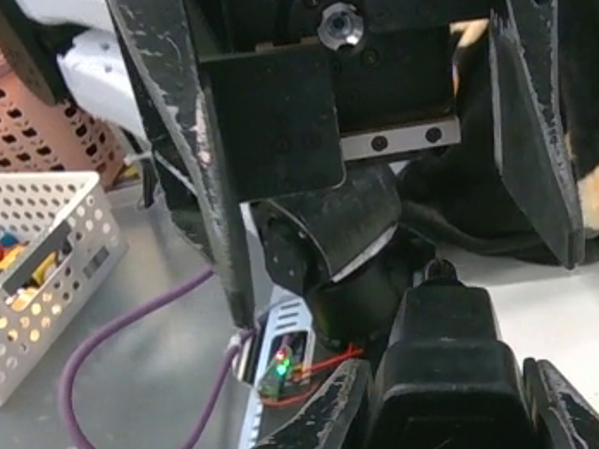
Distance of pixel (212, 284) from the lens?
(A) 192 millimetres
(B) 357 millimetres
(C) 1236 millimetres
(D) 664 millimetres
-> D
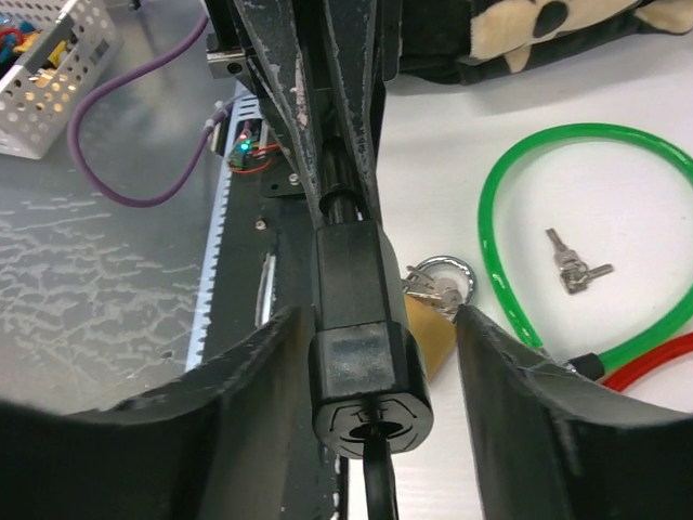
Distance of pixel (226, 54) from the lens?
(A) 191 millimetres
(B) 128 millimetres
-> A
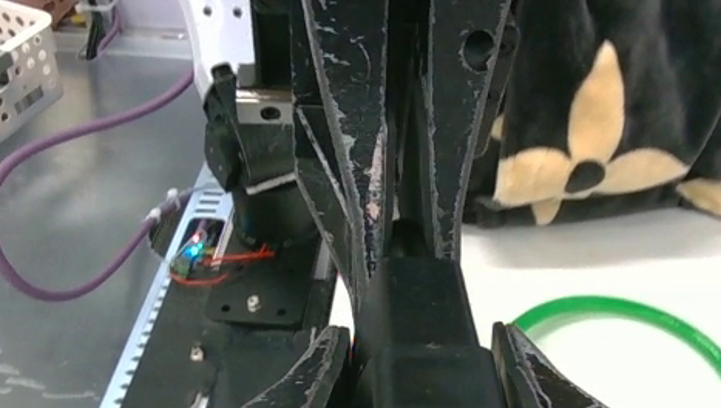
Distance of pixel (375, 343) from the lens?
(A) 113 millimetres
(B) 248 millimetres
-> A
